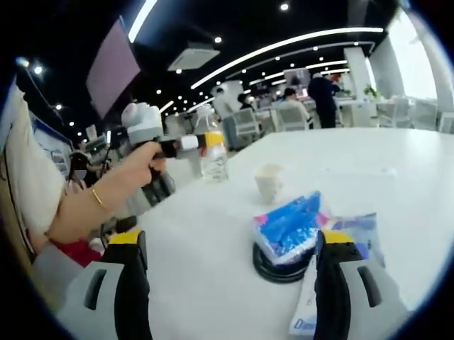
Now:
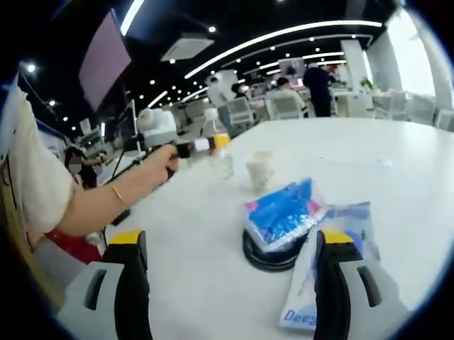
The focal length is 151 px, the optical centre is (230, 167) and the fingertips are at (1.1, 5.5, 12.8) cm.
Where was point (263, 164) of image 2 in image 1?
[272, 178]
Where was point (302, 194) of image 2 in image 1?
[311, 208]
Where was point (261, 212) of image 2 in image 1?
[271, 226]
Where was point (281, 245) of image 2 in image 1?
[291, 257]
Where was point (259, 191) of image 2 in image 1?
[268, 205]
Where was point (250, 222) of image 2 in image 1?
[261, 236]
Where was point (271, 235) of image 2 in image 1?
[281, 248]
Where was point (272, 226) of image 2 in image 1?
[282, 239]
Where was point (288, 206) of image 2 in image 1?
[297, 219]
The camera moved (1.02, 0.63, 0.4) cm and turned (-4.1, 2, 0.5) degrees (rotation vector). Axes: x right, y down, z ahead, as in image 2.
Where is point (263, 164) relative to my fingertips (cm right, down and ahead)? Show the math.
Match in image 1: (272, 178)
Lens distortion: small
With the camera's turn undone = (272, 178) rotated by (4.1, -2, -0.5) degrees = (266, 167)
Disparity in x = 266 - 263 = 3 px, too small to triangulate
Depth by eye ≈ 31.9 cm
Right of the camera ≈ 7.1 cm
Down from the camera ≈ -0.5 cm
From the fingertips = (right, down, depth) - fingertips = (7.1, -0.5, 31.9) - (1.1, 5.5, 12.8) = (6.0, -6.0, 19.1) cm
Between the fingers? no
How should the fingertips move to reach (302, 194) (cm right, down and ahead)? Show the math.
Match in image 1: (311, 208)
Lens distortion: too large to triangulate
Depth by eye ≈ 23.8 cm
Right of the camera ≈ 12.6 cm
Down from the camera ≈ 4.9 cm
From the fingertips = (right, down, depth) - fingertips = (12.6, 4.9, 23.8) - (1.1, 5.5, 12.8) = (11.5, -0.6, 11.0) cm
Between the fingers? no
